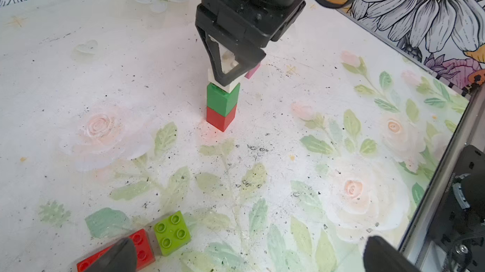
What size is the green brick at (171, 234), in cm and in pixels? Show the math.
True size: about 3.2 cm
Edges: (164, 219), (178, 247)
Size in the image = sqrt((178 - 164)^2 + (247 - 219)^2) = 31 px
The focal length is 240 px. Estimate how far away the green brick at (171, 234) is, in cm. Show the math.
Distance from the camera = focal length * true size / size in the image = 240 * 3.2 / 31 = 24.8 cm
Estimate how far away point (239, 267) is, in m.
0.260
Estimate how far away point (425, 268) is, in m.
0.291
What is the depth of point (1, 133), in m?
0.298
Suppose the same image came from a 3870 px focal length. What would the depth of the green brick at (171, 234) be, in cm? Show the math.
Distance from the camera = focal length * true size / size in the image = 3870 * 3.2 / 31 = 399.5 cm
